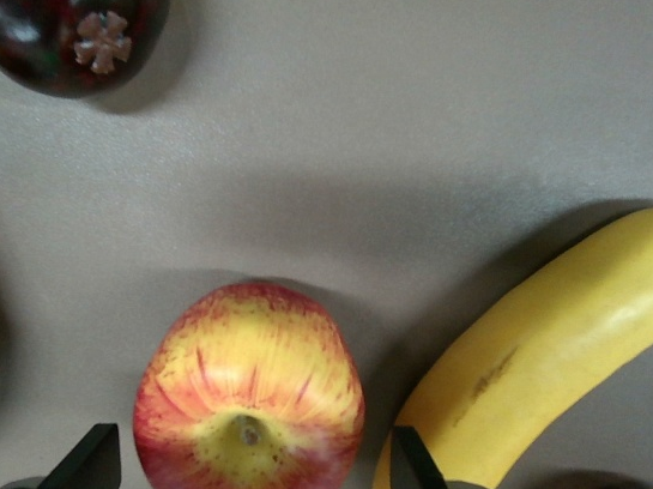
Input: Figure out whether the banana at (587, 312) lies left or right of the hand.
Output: right
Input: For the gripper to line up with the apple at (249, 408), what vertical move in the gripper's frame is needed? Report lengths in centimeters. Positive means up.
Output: 3.0
